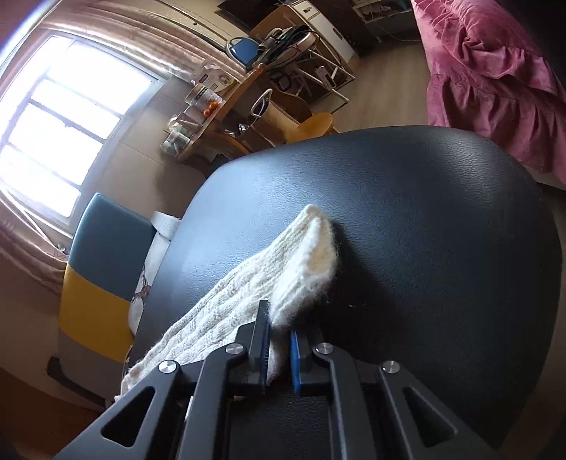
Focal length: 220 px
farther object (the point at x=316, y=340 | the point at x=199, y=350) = point at x=199, y=350
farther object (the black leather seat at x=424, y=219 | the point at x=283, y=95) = point at x=283, y=95
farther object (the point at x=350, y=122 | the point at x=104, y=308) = point at x=350, y=122
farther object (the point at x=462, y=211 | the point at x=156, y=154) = point at x=156, y=154
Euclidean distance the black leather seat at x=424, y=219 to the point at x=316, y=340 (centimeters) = 8.6
